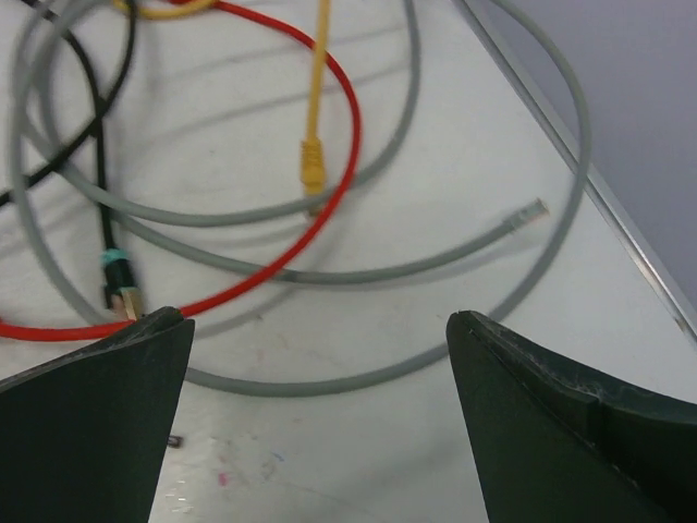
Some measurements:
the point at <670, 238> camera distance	30.3 cm
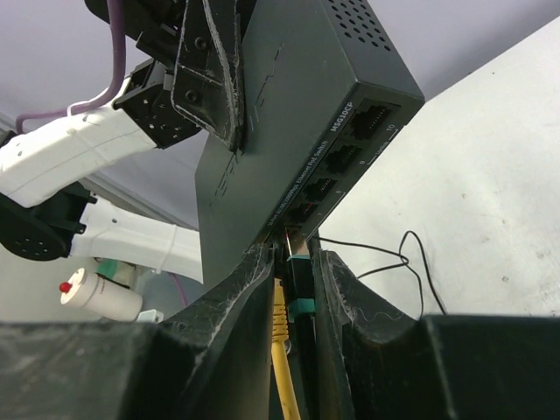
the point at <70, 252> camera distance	47.8 cm
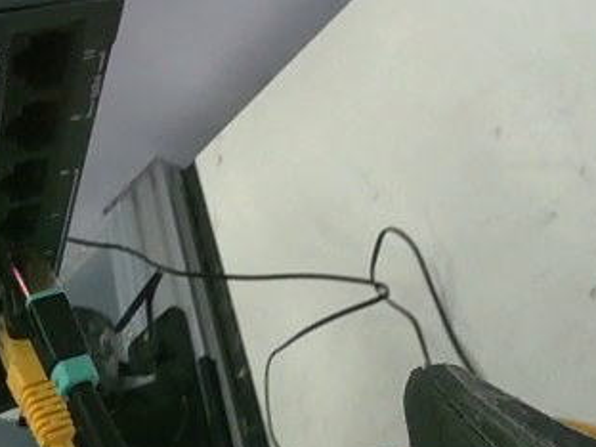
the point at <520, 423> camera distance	11.0 cm
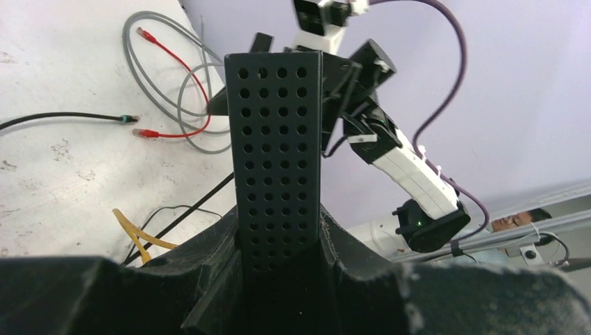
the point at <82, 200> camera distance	43.3 cm
